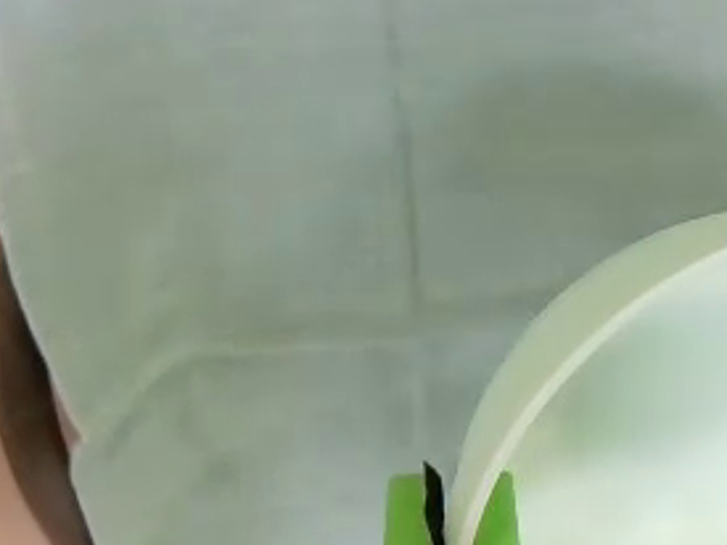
From this vantage point, how far off is point (627, 130) (millimeters)?
198 mm
Work out which of point (252, 342) and point (590, 302) is closer to the camera.
point (590, 302)
Say the depth of point (196, 218). Answer in millimeters.
201 mm
Quick one: depth of point (33, 128) (millimeters)?
175 mm
